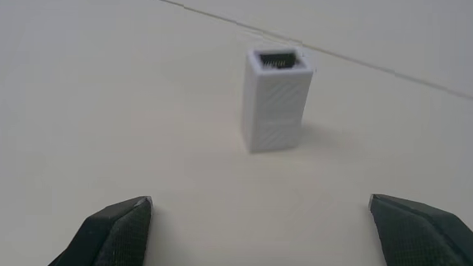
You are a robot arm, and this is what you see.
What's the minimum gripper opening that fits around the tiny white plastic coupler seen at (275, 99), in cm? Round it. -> It measures about 2 centimeters.
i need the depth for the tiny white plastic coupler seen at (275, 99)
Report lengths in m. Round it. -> Roughly 0.10 meters from the viewpoint.
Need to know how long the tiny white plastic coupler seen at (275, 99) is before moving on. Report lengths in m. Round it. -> It comes to about 0.03 meters.
